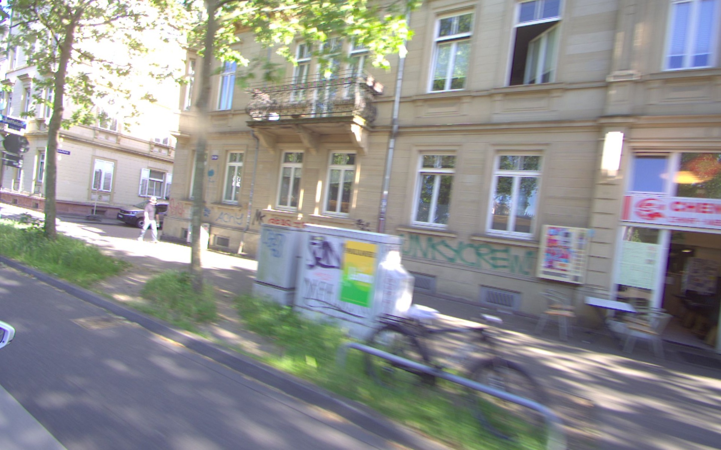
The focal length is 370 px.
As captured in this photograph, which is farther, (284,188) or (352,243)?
(284,188)

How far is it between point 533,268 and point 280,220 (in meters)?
7.67

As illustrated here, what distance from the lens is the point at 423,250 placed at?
31.6ft

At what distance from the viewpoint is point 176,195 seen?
15.5 metres

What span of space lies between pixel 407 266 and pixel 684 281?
842cm

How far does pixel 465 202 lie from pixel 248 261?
7.04 m

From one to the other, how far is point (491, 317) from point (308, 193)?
256 inches

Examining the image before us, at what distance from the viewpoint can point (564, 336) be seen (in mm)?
6554

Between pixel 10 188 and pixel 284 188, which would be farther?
pixel 10 188

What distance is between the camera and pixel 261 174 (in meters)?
12.7

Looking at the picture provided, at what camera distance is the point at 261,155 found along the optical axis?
1281cm

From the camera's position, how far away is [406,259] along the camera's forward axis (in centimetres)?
981

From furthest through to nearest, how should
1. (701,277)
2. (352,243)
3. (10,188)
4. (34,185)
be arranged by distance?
(10,188), (34,185), (701,277), (352,243)

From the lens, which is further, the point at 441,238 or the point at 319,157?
the point at 319,157

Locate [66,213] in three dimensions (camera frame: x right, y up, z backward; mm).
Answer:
(-18016, 1253, -22554)

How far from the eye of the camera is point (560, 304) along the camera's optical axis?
25.8 ft

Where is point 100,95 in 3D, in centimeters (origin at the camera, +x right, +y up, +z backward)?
(-802, 412, -1137)

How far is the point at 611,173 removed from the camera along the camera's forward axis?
675 centimetres

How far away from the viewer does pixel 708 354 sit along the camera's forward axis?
22.0ft

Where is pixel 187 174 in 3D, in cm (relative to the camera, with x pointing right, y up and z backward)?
(-716, 238, -1518)

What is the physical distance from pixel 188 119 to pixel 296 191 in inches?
227

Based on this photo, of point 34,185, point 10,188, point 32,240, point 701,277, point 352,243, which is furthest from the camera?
point 10,188

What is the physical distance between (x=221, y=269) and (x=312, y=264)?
216 inches
